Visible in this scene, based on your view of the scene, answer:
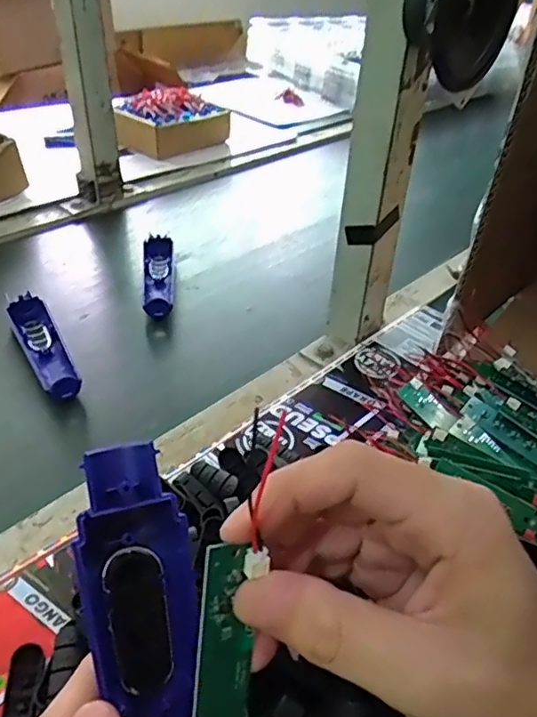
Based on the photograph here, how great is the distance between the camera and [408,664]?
6.65 inches

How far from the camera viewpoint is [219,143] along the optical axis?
1102 mm

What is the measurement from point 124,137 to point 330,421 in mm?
738

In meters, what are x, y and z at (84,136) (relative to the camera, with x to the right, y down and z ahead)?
(-0.245, -0.296, 0.805)

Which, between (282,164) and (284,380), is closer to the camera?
(284,380)

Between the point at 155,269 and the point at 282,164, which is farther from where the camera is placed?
the point at 282,164

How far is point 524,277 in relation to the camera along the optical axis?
1001mm

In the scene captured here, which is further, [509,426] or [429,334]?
[429,334]

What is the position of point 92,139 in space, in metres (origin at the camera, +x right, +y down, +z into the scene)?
(-0.236, -0.293, 0.804)

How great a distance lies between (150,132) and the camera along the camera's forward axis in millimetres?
984

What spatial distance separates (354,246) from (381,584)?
37.0 centimetres

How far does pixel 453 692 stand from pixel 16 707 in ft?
0.807

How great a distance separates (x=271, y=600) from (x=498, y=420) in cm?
30.4

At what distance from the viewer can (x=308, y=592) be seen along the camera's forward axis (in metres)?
0.178

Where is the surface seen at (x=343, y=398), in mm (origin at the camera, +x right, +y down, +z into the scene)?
(66, 35, 518)

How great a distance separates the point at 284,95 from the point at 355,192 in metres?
0.969

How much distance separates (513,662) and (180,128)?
1011 mm

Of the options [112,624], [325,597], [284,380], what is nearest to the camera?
[325,597]

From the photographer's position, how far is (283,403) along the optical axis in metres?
0.510

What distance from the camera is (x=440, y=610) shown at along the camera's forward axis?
0.582 feet

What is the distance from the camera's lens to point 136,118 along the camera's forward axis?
0.974m

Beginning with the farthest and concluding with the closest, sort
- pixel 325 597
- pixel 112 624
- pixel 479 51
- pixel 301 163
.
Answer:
1. pixel 301 163
2. pixel 479 51
3. pixel 112 624
4. pixel 325 597

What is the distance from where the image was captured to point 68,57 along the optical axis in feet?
2.458
